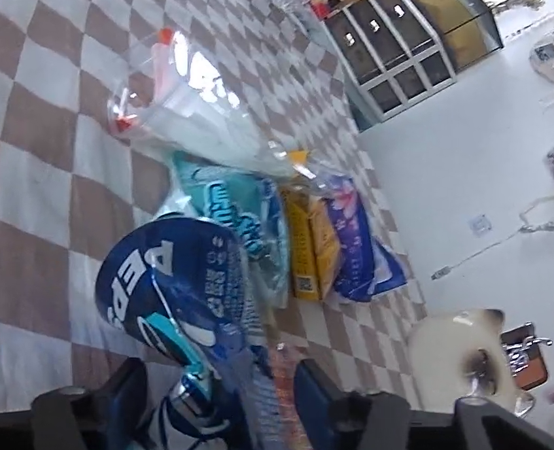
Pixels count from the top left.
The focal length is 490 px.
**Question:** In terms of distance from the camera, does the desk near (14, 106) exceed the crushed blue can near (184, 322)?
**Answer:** yes

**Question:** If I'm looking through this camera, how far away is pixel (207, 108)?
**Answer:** 228 mm

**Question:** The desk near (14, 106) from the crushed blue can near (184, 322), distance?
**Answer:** 134 mm

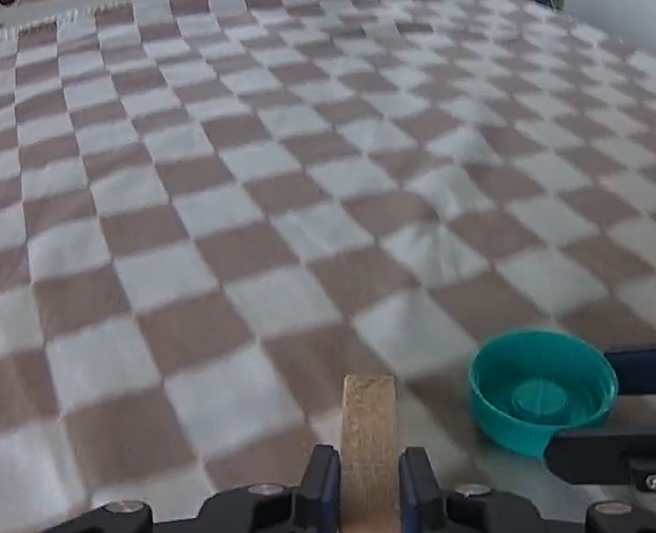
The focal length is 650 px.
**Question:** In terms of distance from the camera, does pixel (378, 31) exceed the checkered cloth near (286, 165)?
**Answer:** yes

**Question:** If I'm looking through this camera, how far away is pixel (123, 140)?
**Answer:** 375 mm

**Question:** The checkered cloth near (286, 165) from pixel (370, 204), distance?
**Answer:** 59 mm

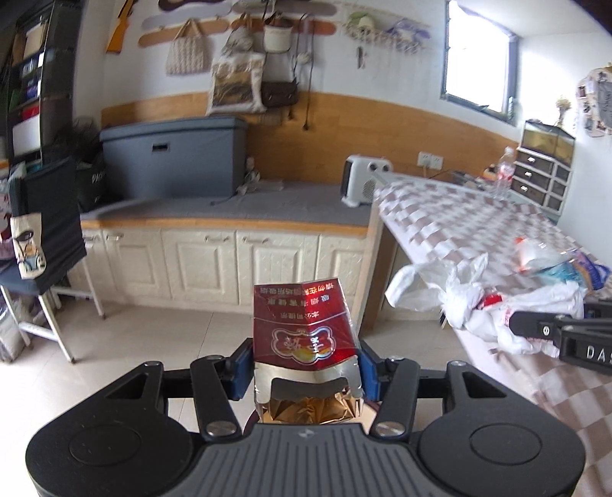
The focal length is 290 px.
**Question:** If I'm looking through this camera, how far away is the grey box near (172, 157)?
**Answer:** 1132 mm

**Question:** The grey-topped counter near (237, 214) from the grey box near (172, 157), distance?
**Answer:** 459 mm

